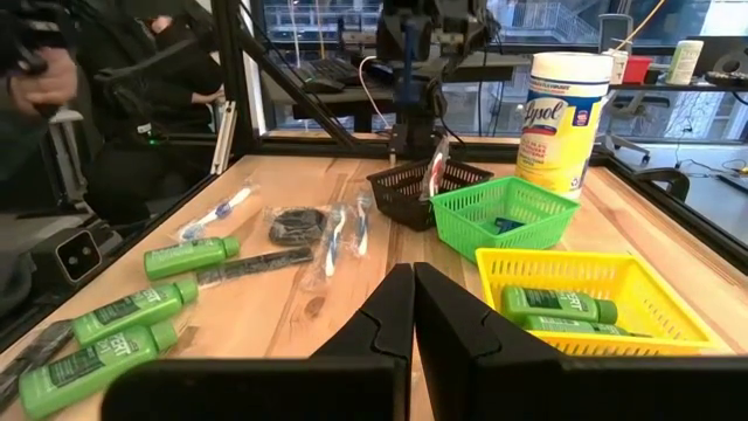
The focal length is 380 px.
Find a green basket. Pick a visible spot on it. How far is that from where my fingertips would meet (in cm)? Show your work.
Where the fingertips would meet: at (418, 275), depth ≈ 10.9 cm
Green basket: at (505, 198), depth ≈ 54.6 cm
Forward = object depth − fingertip depth = 54.6 − 10.9 = 43.7 cm
Right of the fingertips ≈ 16.8 cm
Down from the fingertips ≈ -3.6 cm
Total distance = √(forward² + right² + down²) = √(43.7² + 16.8² + (-3.6)²) = 47.0 cm
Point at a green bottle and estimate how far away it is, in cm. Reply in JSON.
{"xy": [146, 308], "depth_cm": 33.7}
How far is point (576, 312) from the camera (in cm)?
33.1
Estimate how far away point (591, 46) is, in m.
3.17
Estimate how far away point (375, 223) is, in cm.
53.1
